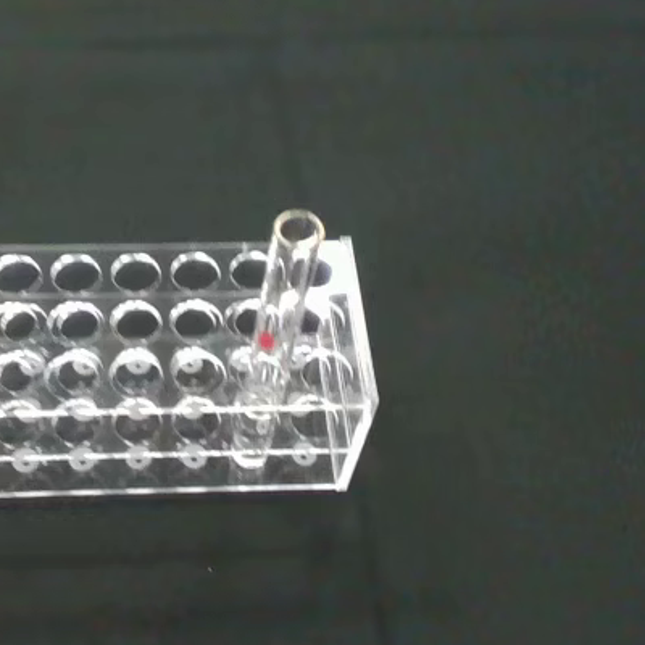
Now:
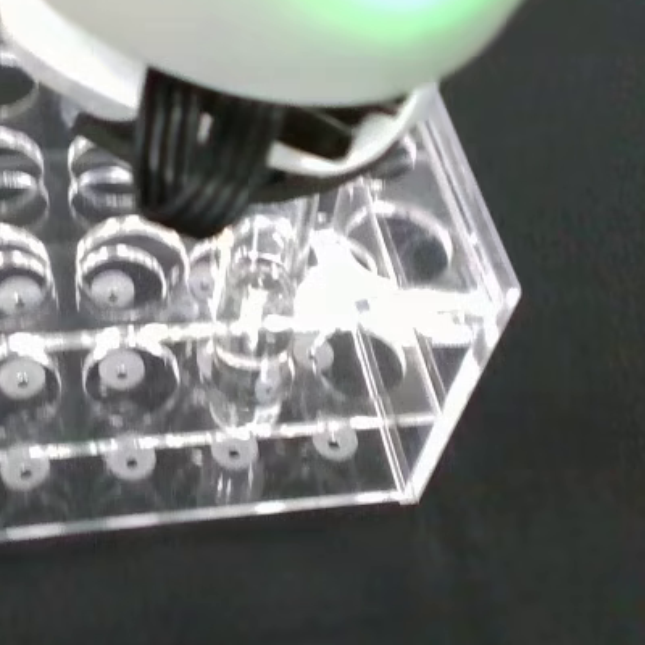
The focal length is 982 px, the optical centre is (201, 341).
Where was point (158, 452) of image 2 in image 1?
[208, 457]
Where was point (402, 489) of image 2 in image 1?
[337, 483]
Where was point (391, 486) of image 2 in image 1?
[332, 481]
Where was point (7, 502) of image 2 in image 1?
[128, 474]
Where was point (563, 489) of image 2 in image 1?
[428, 491]
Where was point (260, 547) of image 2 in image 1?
[258, 509]
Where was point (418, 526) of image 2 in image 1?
[344, 505]
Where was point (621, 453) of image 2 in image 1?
[466, 473]
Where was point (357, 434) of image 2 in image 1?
[316, 455]
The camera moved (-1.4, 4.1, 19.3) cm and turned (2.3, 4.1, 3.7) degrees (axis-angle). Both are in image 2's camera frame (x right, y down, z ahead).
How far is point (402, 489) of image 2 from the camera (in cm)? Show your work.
Same point in image 1: (337, 483)
Lens distortion: small
With the camera's turn undone = (337, 483) rotated by (-2.3, -4.1, -3.7) degrees = (277, 515)
Parallax in x = 277 - 402 = -125 px
Pixels from centre = 277 - 201 = 76 px
Depth = (focal length * move right - pixels from centre * move ahead) / parallax = (982 * (-1.4) - 76 * 19.3) / (-125) = (-1374.8 - 1466.8) / (-125) = -2841.6 / (-125) = 22.7 cm
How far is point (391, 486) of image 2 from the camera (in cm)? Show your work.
Same point in image 1: (332, 481)
Lens distortion: small
With the camera's turn undone = (332, 481) rotated by (-2.3, -4.1, -3.7) degrees = (272, 514)
Parallax in x = 272 - 391 = -119 px
Pixels from centre = 272 - 201 = 71 px
Depth = (focal length * move right - pixels from centre * move ahead) / parallax = (982 * (-1.4) - 71 * 19.3) / (-119) = (-1374.8 - 1370.3) / (-119) = -2745.1 / (-119) = 23.1 cm
